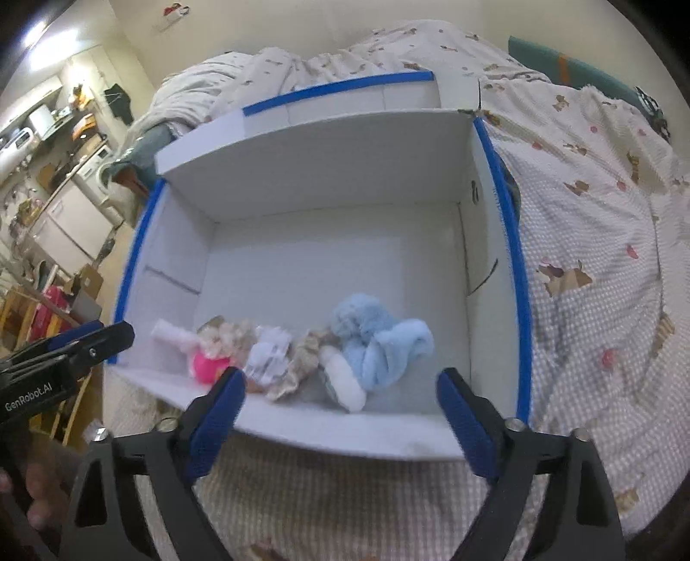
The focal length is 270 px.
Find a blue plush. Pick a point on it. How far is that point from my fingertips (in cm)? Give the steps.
Where the fingertips would meet: at (345, 372), depth ≈ 12.9 cm
Blue plush: at (379, 345), depth ≈ 19.5 cm
Ahead = object depth - fingertip depth = 19.5 - 12.9 = 6.6 cm
Right of the fingertips ≈ 2.6 cm
Down from the fingertips ≈ -0.2 cm
Distance = √(ahead² + right² + down²) = √(6.6² + 2.6² + (-0.2)²) = 7.1 cm
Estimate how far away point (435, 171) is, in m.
0.22
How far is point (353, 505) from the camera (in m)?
0.17
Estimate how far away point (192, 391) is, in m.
0.19
